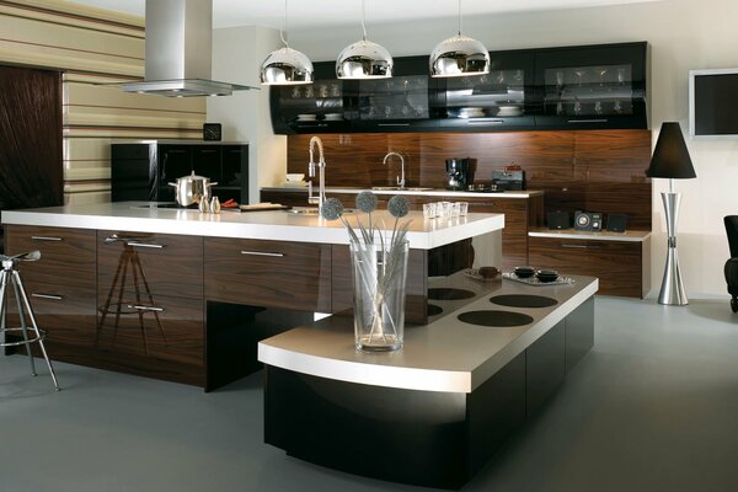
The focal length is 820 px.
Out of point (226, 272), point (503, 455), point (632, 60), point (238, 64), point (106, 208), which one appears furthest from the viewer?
point (238, 64)

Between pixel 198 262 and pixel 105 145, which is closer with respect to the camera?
pixel 198 262

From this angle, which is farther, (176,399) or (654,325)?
(654,325)

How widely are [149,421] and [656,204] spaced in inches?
218

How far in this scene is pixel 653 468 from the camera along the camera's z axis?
351 centimetres

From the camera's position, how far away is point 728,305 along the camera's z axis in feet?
23.9

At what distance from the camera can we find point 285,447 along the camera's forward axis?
142 inches

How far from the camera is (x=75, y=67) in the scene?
25.6 ft

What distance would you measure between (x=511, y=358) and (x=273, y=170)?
6.17 m

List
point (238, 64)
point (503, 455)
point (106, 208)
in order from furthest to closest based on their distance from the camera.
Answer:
1. point (238, 64)
2. point (106, 208)
3. point (503, 455)

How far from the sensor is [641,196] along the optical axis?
7.96 metres

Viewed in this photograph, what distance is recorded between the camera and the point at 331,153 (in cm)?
953

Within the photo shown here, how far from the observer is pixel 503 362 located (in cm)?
359

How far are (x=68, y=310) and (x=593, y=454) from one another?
3290 millimetres

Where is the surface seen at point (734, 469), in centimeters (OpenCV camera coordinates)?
(157, 96, 350)

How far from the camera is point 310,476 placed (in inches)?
136

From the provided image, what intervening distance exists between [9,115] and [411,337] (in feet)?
16.9

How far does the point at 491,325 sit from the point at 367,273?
85cm

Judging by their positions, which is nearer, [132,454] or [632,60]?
[132,454]

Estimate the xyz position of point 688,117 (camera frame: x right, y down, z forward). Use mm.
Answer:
(2975, -1198, 7602)

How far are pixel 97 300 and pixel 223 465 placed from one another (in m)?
1.87

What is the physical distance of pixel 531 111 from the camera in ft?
26.4

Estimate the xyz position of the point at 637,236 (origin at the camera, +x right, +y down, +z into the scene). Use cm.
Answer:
(246, -8, 747)
